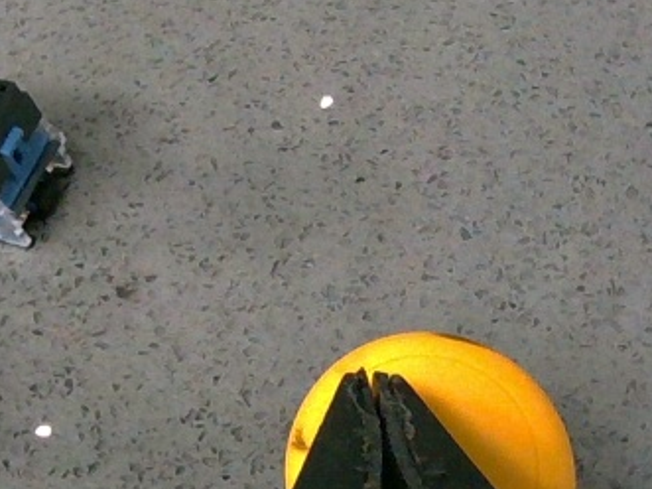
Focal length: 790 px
Along the camera's viewing axis, point (418, 440) is 0.084m out.
The distance between the lens and point (40, 213) is 0.219m.
In this image, the depth of point (195, 393) is roughly 0.190m.
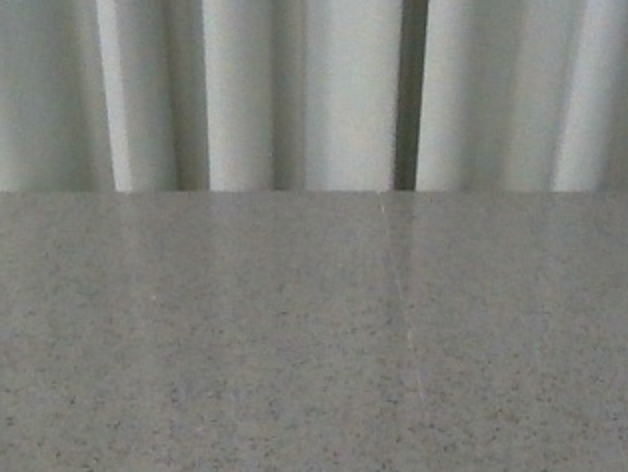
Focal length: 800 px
Along the camera's viewing axis, point (97, 225) is 0.611m out.
The distance between the lens and point (421, 163) is 0.689m.
In this image, the depth of point (171, 189) is roughly 0.721m.
